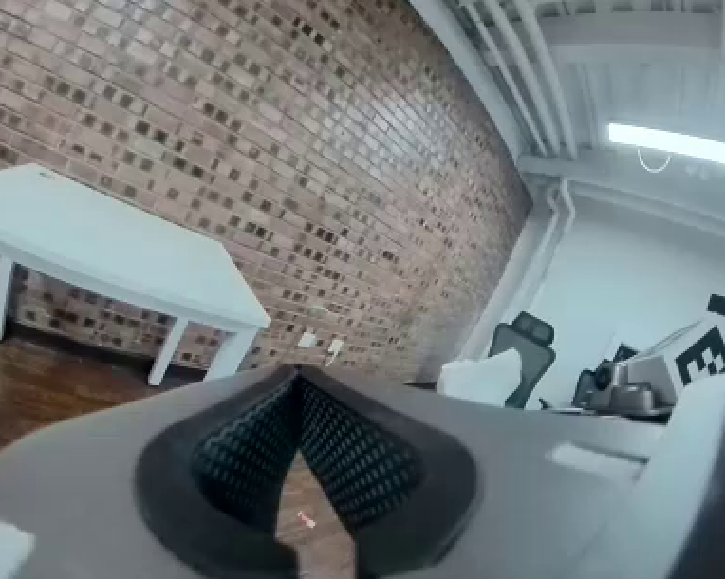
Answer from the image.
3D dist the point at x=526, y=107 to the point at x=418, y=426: 261.6 centimetres.
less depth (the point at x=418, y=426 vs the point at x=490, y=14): The point at x=418, y=426.
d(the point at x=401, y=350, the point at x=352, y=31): 222.4 centimetres.
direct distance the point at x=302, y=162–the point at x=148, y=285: 91.3 centimetres.
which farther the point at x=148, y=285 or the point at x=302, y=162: The point at x=302, y=162.
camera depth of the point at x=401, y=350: 243.1 centimetres.
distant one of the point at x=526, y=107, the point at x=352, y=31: The point at x=526, y=107.
